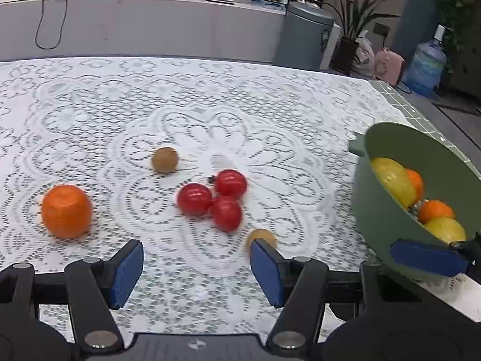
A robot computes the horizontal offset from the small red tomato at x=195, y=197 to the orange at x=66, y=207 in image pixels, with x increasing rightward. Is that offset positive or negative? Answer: negative
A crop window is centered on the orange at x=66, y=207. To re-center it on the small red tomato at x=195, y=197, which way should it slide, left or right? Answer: right
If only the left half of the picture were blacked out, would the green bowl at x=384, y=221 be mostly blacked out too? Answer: no
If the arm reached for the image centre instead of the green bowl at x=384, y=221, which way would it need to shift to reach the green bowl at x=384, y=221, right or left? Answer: right
